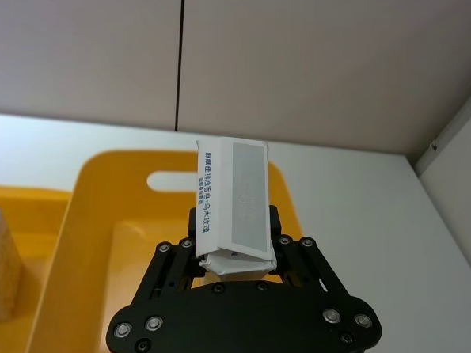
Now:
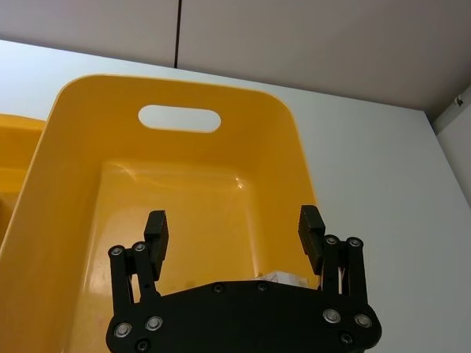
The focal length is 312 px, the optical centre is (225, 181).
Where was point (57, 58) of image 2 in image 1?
[71, 129]
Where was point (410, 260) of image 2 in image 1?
[405, 298]
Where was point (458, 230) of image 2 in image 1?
[448, 267]
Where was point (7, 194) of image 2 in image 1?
[29, 257]
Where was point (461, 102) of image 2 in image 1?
[435, 147]
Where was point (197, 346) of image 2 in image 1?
on the gripper
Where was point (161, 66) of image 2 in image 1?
[162, 131]
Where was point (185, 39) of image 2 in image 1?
[184, 108]
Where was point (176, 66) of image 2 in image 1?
[176, 129]
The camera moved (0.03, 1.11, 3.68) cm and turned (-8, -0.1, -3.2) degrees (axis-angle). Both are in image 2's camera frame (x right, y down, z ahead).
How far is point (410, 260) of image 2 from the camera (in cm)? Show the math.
Match in image 1: (405, 298)
Lens distortion: small
With the camera's turn undone = (405, 298) rotated by (8, 0.1, 3.2) degrees = (393, 260)
Shift in x = 393 − 410 = -17 px
Pixels from centre = 393 − 225 = 168 px
Depth = (focal length × move right − pixels from centre × move ahead) / shift = (312 × 0.03 − 168 × 3.68) / (-17) = (9.36 − 618.24) / (-17) = -608.88 / (-17) = 35.8 cm
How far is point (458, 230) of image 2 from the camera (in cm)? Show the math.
Match in image 1: (448, 267)
Lens distortion: small
With the camera's turn undone = (448, 267) rotated by (8, 0.1, 3.2) degrees = (438, 233)
Shift in x = 438 − 458 = -20 px
Pixels from centre = 438 − 225 = 213 px
Depth = (focal length × move right − pixels from centre × move ahead) / shift = (312 × 0.03 − 213 × 3.68) / (-20) = (9.36 − 783.84) / (-20) = -774.48 / (-20) = 38.7 cm
